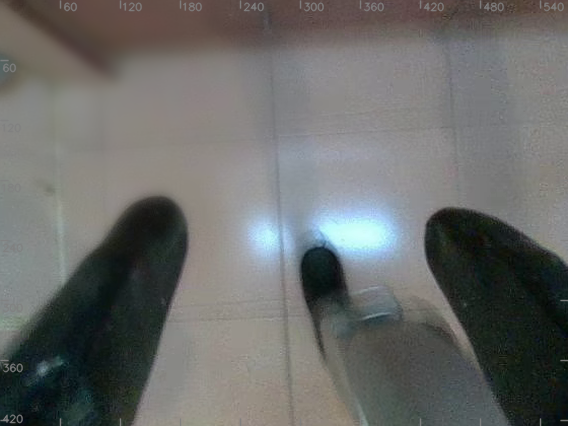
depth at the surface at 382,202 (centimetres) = 65.9
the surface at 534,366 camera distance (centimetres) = 6.8
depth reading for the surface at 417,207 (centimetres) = 65.8
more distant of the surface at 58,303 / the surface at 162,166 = surface at 162,166
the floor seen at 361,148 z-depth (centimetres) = 66.1
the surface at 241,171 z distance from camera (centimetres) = 66.0
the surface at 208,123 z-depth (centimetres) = 66.0
